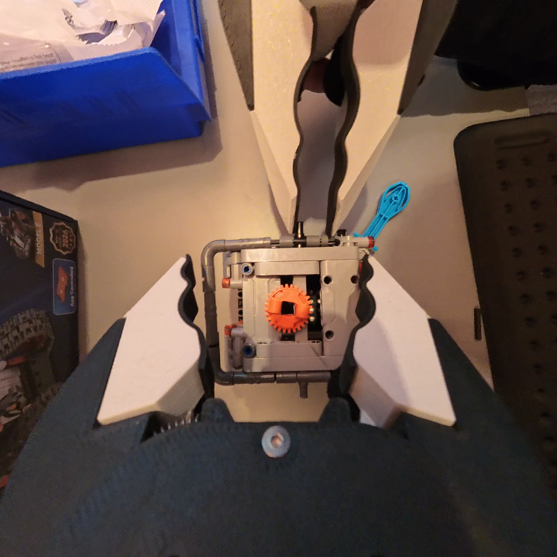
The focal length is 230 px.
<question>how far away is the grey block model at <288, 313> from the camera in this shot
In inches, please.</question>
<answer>5.7 inches</answer>
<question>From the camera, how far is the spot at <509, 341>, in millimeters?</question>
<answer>221 millimeters</answer>
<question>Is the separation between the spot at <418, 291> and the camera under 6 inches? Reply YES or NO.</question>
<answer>NO</answer>
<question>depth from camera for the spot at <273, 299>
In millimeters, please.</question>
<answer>136 millimeters</answer>
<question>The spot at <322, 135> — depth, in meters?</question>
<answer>0.249 meters</answer>
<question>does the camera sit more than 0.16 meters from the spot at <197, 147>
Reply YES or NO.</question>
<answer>YES</answer>
